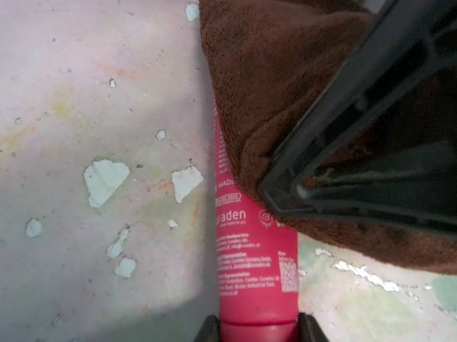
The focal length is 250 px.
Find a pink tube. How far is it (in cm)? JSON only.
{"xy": [258, 276], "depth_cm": 8.7}
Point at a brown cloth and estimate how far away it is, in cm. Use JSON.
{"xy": [253, 31], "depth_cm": 11.0}
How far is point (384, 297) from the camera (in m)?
0.112
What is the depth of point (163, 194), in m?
0.111
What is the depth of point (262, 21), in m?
0.111
